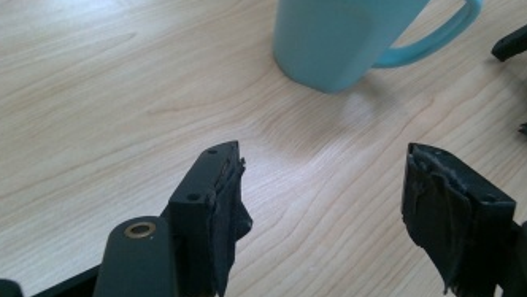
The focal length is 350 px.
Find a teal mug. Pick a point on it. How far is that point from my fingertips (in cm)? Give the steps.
Where the fingertips would meet: pixel (318, 186), depth: about 11.4 cm
Teal mug: pixel (346, 11), depth: about 17.9 cm
Forward = object depth - fingertip depth = 17.9 - 11.4 = 6.5 cm
Right of the fingertips: about 2.0 cm
Down from the fingertips: about -8.6 cm
Total distance = sqrt(forward^2 + right^2 + down^2) = sqrt(6.5^2 + 2.0^2 + (-8.6)^2) = 11.0 cm
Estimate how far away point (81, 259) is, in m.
0.165
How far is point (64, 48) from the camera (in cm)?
21.0
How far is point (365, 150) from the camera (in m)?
0.235
